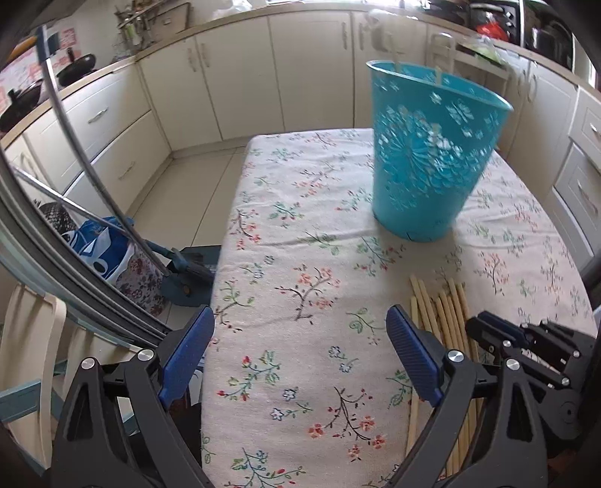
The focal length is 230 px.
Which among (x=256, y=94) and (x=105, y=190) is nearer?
(x=105, y=190)

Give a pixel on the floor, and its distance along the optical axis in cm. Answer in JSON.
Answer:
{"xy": [181, 203], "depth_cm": 101.5}

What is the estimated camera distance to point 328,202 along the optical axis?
0.878 ft

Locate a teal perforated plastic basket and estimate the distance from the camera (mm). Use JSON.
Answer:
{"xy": [428, 165], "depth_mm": 149}

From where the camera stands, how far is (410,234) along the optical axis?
21.6 cm

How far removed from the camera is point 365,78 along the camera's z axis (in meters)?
0.88

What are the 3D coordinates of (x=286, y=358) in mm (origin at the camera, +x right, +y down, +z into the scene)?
(-10, 87, 161)

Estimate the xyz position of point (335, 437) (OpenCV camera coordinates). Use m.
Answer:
(0.025, 0.135, 0.118)

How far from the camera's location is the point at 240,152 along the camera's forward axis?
123.3cm

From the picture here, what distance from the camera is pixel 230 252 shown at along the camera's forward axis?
230mm

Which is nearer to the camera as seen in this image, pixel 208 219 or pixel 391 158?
pixel 391 158

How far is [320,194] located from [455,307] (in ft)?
0.65

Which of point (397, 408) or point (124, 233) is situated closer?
point (397, 408)

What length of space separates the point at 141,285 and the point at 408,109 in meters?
0.71

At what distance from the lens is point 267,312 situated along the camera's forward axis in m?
0.19

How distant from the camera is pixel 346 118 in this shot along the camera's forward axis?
1.08 metres

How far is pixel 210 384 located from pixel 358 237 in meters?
0.19

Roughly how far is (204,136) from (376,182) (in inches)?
50.84

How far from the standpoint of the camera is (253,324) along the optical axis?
180 mm
